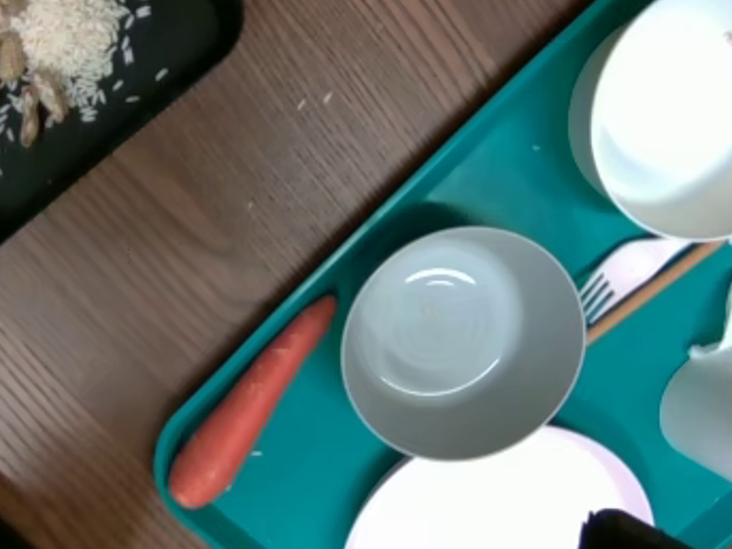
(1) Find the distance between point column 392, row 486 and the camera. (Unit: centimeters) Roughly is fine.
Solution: 40cm.
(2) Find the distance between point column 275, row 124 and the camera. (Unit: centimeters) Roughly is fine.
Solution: 35cm.
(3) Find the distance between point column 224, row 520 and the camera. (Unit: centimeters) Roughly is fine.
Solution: 39cm.
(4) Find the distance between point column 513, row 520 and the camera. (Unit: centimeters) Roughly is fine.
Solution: 43cm.
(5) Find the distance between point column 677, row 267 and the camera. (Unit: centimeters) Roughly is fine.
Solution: 41cm.
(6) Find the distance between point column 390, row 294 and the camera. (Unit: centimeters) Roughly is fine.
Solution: 37cm.
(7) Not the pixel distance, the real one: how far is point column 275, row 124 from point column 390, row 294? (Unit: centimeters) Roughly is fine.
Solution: 11cm.
